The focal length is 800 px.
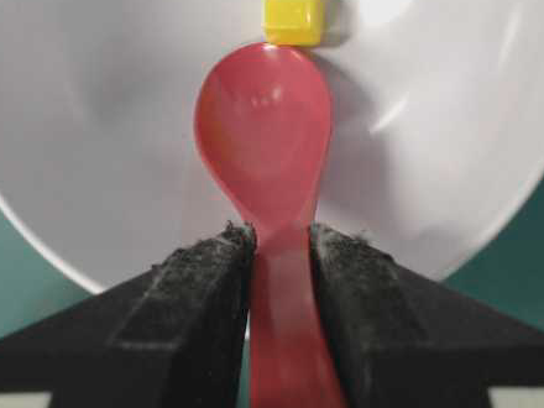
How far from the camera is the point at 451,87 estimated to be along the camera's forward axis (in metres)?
0.21

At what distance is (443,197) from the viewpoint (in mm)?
189

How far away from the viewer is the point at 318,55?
228 millimetres

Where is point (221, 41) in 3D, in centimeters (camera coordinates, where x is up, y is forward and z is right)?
(4.7, 23.3, -1.4)

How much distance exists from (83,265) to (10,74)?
53mm

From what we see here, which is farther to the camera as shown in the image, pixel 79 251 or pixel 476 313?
pixel 79 251

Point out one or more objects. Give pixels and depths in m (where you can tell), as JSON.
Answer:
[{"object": "white bowl", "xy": [92, 90], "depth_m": 0.222}, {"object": "tiny yellow hexagonal prism block", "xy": [294, 17], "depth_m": 0.216}, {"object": "pink-red spoon", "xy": [266, 140]}]

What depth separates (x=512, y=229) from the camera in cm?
22.9

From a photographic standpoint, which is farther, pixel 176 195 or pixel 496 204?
pixel 176 195

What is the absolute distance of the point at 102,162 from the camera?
0.22m

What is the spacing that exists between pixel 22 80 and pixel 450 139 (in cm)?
11.0

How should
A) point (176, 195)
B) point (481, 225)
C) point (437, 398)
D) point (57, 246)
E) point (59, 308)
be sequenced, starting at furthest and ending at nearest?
point (59, 308), point (176, 195), point (57, 246), point (481, 225), point (437, 398)

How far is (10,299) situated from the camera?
26.5 cm

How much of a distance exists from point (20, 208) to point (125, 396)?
12.4 centimetres

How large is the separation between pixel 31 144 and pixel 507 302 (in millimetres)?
138

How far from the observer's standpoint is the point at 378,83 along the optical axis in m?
0.22

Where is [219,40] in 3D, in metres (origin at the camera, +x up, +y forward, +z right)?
(0.047, 0.233, -0.015)

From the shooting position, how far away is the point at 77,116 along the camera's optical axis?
0.716ft
